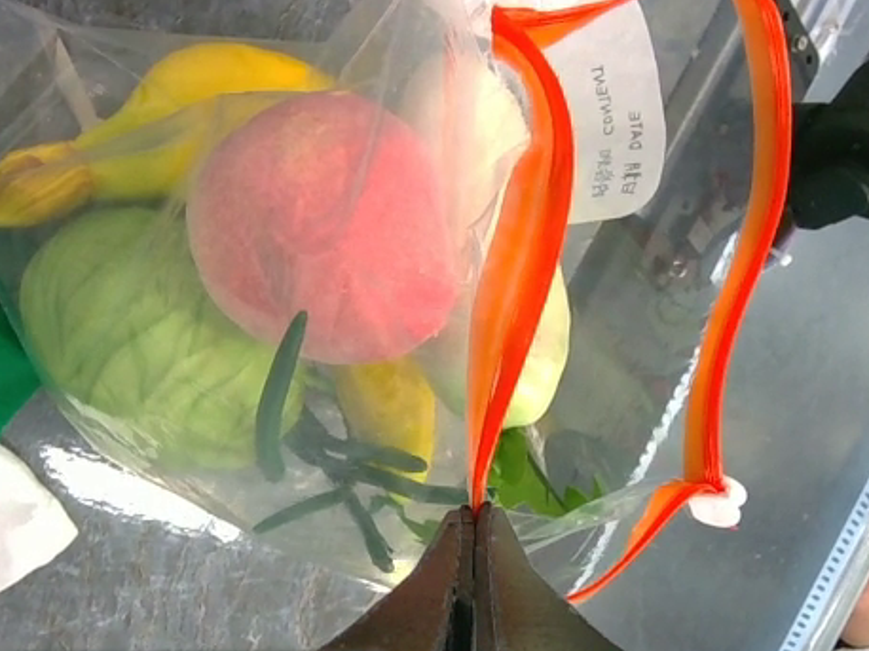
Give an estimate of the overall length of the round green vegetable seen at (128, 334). 9.2 centimeters
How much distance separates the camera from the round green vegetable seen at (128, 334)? 21.8 centimeters
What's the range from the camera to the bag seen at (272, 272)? 19.3 centimeters
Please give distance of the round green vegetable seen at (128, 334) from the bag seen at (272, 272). 5.7 centimeters
